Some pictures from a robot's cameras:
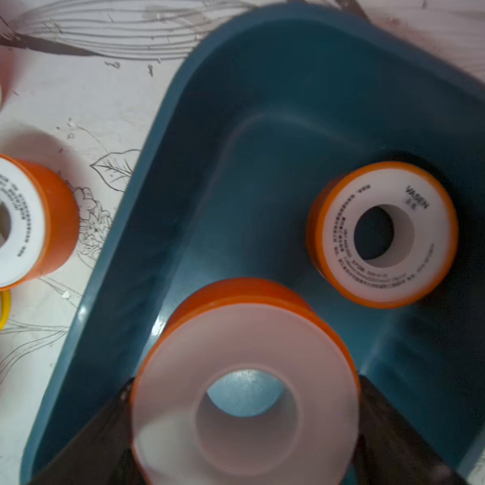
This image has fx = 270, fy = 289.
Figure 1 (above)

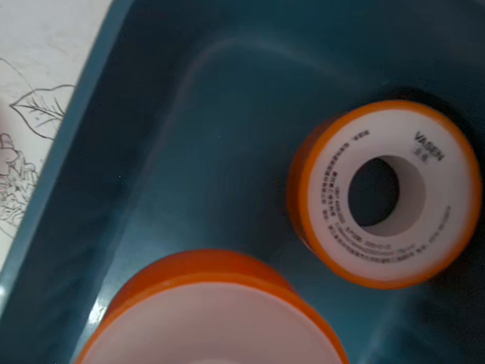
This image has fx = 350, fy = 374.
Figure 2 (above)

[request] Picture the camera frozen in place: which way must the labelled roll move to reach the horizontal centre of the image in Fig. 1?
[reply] left
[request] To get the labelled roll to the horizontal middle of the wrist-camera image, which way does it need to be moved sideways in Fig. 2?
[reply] left
